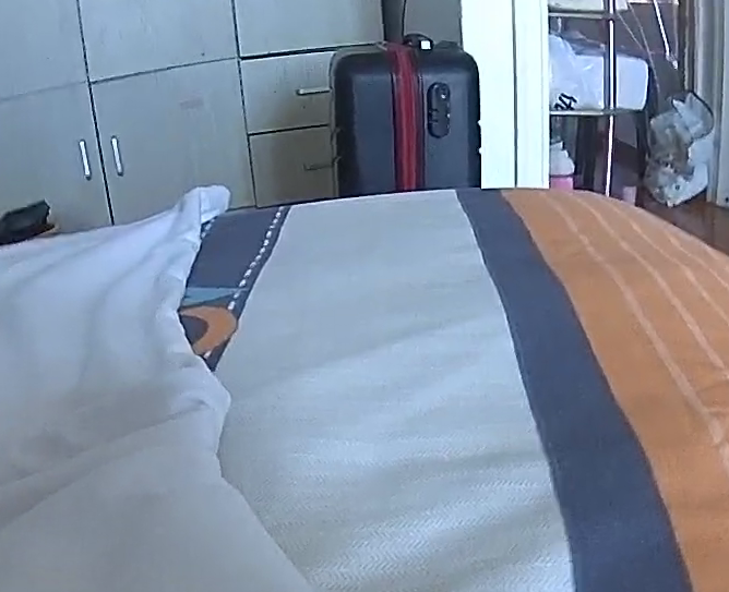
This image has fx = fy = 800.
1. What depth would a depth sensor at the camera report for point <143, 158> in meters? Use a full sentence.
The scene depth at point <143, 158> is 1.878 m.
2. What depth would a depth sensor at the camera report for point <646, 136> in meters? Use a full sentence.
The scene depth at point <646, 136> is 2.533 m.
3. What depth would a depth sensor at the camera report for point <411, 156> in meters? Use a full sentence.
The scene depth at point <411, 156> is 1.188 m.
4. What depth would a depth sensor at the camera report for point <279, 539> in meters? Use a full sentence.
The scene depth at point <279, 539> is 0.219 m.
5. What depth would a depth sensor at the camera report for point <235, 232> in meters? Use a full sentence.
The scene depth at point <235, 232> is 0.548 m.
